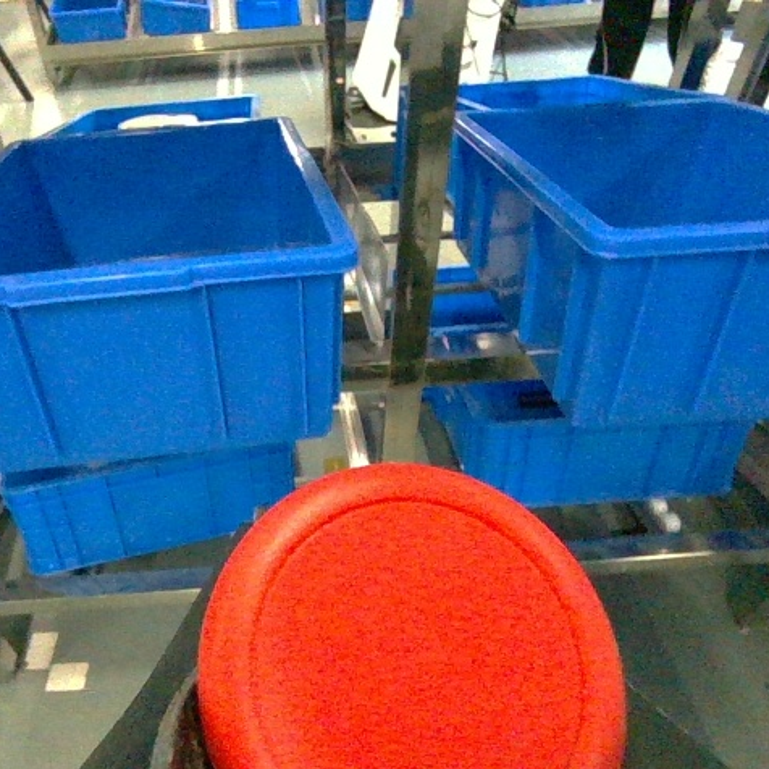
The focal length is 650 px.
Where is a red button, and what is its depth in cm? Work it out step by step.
Location: (411, 632)
Opposite edges: (204, 618), (608, 618)
Span in pixels = 608 - 204 = 404 px
Real span ≈ 4.1 cm
Distance = focal length * real span / span in pixels = 650 * 4.1 / 404 = 6.6 cm
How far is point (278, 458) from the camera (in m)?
0.96
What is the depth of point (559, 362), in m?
0.53
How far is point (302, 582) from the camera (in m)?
0.07
